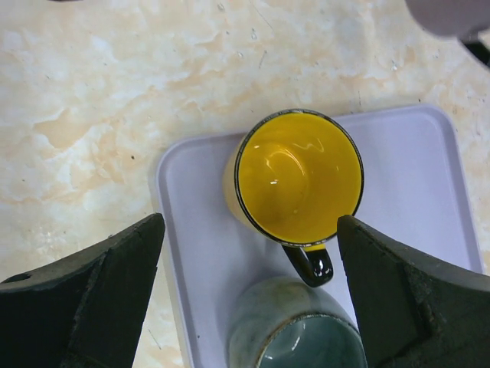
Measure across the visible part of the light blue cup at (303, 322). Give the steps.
Real span ≈ 8.2 cm
Edge pixels: (231, 322), (351, 322)
Span in the image = 351 - 231 = 120 px
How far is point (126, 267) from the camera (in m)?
0.107
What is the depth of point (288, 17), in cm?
29.1
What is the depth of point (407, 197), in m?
0.305
